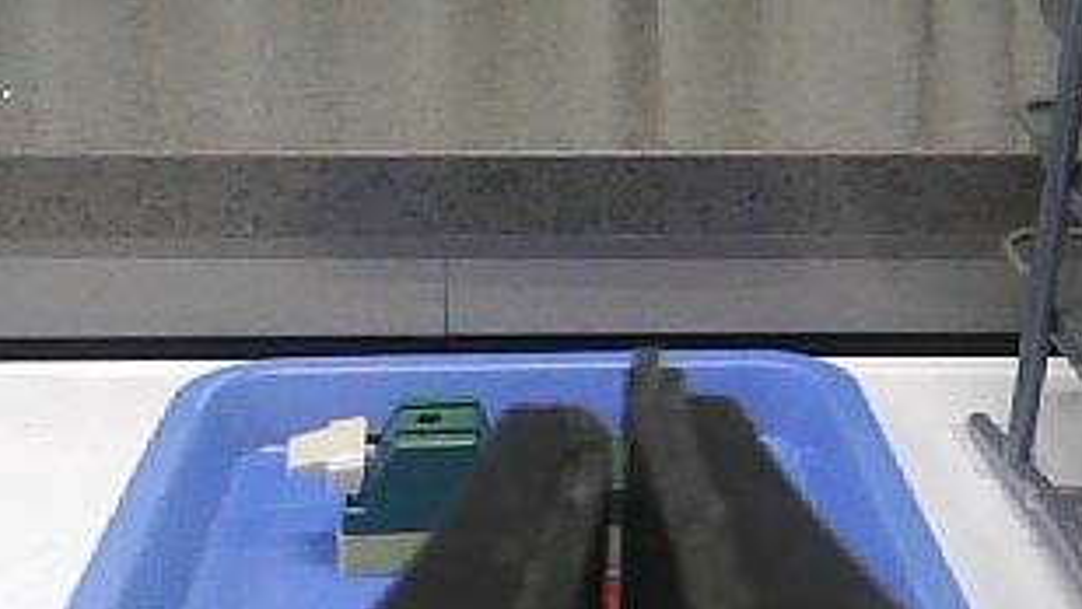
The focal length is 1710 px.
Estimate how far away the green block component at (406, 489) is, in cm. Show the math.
Real size ≈ 6.1 cm
Edges: (367, 568), (452, 399)
Size in the image = sqrt((452 - 367)^2 + (568 - 399)^2) = 189 px
Distance from the camera = focal length * real size / size in the image = 1710 * 6.1 / 189 = 55.2 cm
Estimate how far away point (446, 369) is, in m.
0.673
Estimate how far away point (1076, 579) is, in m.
0.578
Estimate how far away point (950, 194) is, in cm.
75.1
